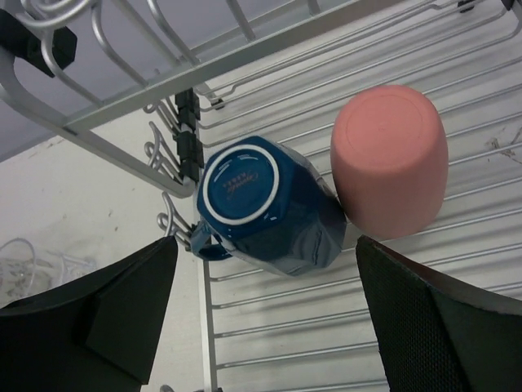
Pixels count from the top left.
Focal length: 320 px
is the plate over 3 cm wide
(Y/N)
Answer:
No plate in this image
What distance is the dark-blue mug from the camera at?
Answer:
16.6 cm
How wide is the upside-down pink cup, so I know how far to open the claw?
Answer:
6.1 cm
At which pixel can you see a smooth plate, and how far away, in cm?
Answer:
No smooth plate visible
